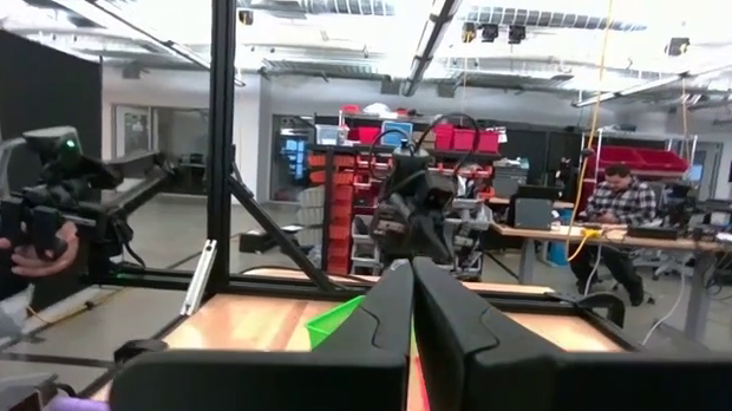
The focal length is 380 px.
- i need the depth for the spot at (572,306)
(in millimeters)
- 739 millimeters
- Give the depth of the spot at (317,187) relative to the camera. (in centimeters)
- 272.4 centimeters
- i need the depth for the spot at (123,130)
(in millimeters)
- 4682 millimeters
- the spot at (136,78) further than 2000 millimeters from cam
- Yes
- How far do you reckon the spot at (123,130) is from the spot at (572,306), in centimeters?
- 532.0 centimeters
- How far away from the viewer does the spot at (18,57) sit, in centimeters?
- 206.7 centimeters
